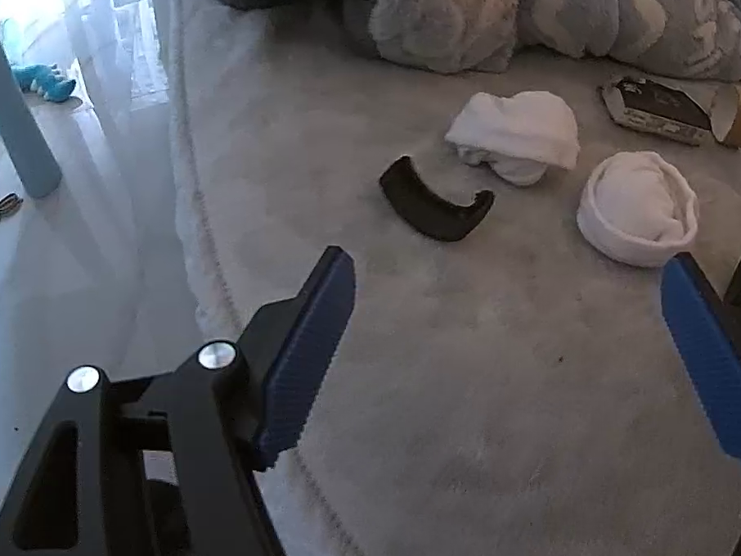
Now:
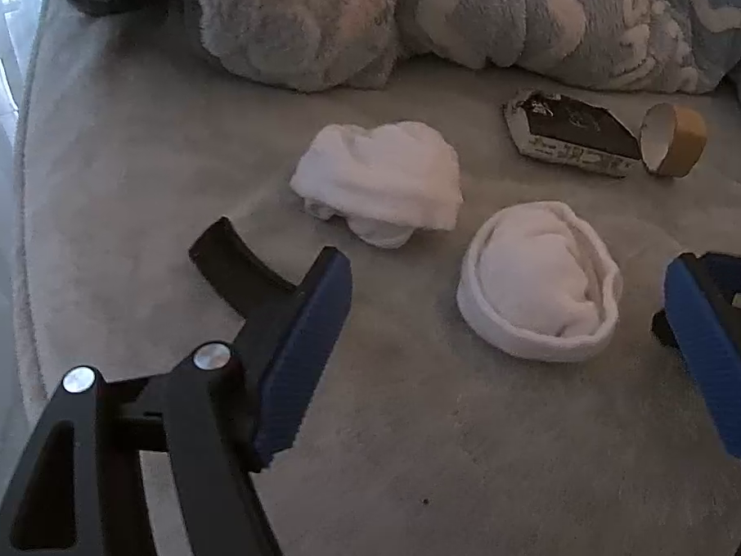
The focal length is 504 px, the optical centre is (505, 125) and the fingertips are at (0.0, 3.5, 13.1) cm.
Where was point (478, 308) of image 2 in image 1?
[596, 220]
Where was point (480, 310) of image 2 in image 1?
[598, 222]
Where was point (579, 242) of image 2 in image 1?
[668, 180]
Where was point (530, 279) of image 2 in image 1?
[635, 200]
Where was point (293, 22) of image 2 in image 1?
[445, 15]
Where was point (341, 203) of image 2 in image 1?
[496, 146]
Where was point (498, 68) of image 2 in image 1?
[594, 57]
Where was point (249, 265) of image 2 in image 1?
[422, 193]
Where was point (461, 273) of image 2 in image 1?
[581, 200]
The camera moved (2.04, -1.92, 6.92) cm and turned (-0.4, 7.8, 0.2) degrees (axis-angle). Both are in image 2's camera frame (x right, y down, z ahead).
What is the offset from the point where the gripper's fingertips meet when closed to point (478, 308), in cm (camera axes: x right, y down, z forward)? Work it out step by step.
Same point in image 1: (596, 220)
Lens distortion: small
Without the rotation = (596, 220) rotated by (0.4, -7.8, -0.2) degrees = (527, 215)
Disparity in y = 215 − 308 = -93 px
Pixels from centre = 215 − 125 = 90 px
Depth = (focal length × move down − pixels from centre × move ahead) ÷ disparity = (504 × (-1.92) − 90 × 6.92) ÷ (-93) = (-967.68 − 622.8) ÷ (-93) = -1590.48 ÷ (-93) = 17.1 cm
Right of the camera ≈ -1.0 cm
Down from the camera ≈ 6.5 cm
Offset = (right, down, depth) − fingertips = (-1.0, 6.5, 17.1) − (0.0, 3.5, 13.1) = (-1.0, 3.0, 4.0) cm
Between the fingers? no
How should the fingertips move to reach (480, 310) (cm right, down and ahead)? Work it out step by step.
Same point in image 1: (598, 222)
Lens distortion: small
Without the rotation = (598, 222) rotated by (0.4, -7.8, -0.2) degrees = (529, 217)
Disparity in y = 217 − 310 = -93 px
Pixels from centre = 217 − 125 = 92 px
Depth = (focal length × move down − pixels from centre × move ahead) ÷ disparity = (504 × (-1.92) − 92 × 6.92) ÷ (-93) = (-967.68 − 636.64) ÷ (-93) = -1604.32 ÷ (-93) = 17.3 cm
Right of the camera ≈ -0.9 cm
Down from the camera ≈ 6.6 cm
Offset = (right, down, depth) − fingertips = (-0.9, 6.6, 17.3) − (0.0, 3.5, 13.1) = (-0.9, 3.1, 4.2) cm
Between the fingers? no
